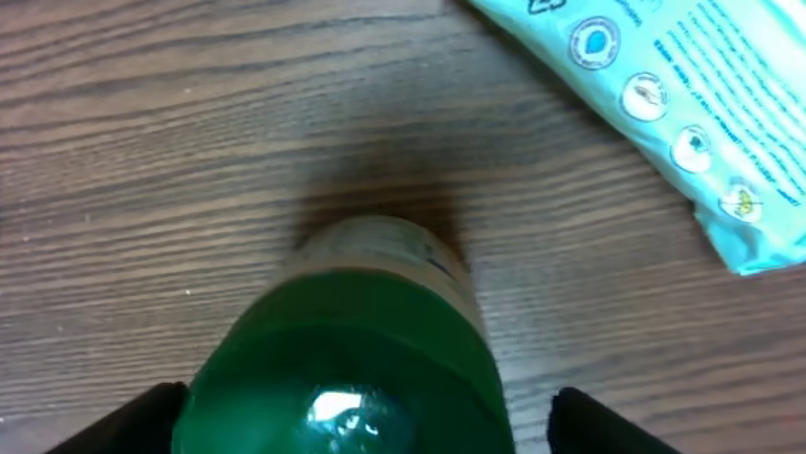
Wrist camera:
[request] Counting the green bottle at column 350, row 370 and the light blue pack at column 675, row 100, how many lie further left in the image than the light blue pack at column 675, row 100: none or one?
[reply] one
[request] If you guide a person facing the camera toward the light blue pack at column 675, row 100 by clock directions, with 12 straight ahead, is it closer to 9 o'clock or 3 o'clock?
[reply] 9 o'clock
